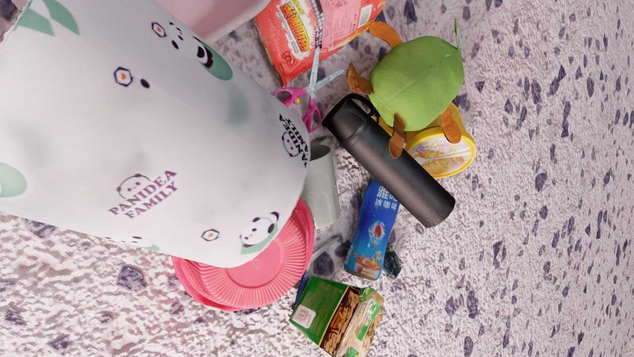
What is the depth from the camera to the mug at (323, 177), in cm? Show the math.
Edges: (313, 139), (326, 227)
Physical span across the line of sight ≈ 13.1 cm
Apparent span = √((326 - 313)² + (227 - 139)²) = 89 px
Focal length ≈ 450 px
Depth = focal length · physical span / apparent span = 450 · 13.1 / 89 = 66.2 cm
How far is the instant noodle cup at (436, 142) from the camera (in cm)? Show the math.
Edges: (405, 150), (459, 112)
Physical span across the line of sight ≈ 11.5 cm
Apparent span = √((459 - 405)² + (150 - 112)²) = 66 px
Depth = focal length · physical span / apparent span = 450 · 11.5 / 66 = 78.4 cm
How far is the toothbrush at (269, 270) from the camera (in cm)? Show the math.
Edges: (233, 297), (314, 237)
Physical span across the line of sight ≈ 15.4 cm
Apparent span = √((314 - 233)² + (297 - 237)²) = 101 px
Depth = focal length · physical span / apparent span = 450 · 15.4 / 101 = 68.6 cm
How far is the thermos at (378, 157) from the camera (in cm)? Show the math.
Edges: (336, 103), (443, 221)
Physical span across the line of sight ≈ 25.2 cm
Apparent span = √((443 - 336)² + (221 - 103)²) = 159 px
Depth = focal length · physical span / apparent span = 450 · 25.2 / 159 = 71.3 cm
